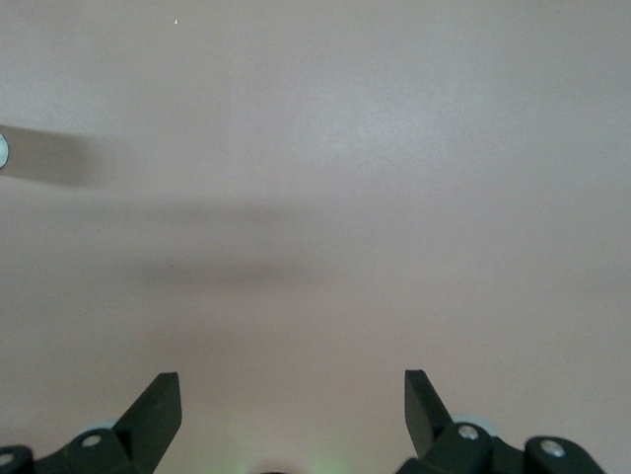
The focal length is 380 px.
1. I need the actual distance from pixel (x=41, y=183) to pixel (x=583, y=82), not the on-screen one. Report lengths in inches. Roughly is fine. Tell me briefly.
A string stretched from pixel (x=41, y=183) to pixel (x=583, y=82) would measure 33 inches.
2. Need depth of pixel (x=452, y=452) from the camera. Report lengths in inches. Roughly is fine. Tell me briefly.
In this image, the depth of pixel (x=452, y=452) is roughly 4 inches.
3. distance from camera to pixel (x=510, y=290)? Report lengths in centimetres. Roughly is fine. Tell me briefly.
The distance from the camera to pixel (x=510, y=290) is 63 centimetres.
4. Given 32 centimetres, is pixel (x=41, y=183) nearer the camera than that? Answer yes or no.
No
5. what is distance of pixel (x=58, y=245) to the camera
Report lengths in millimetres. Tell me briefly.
The camera sees pixel (x=58, y=245) at a depth of 605 millimetres.
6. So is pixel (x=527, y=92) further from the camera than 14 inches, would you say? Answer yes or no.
Yes
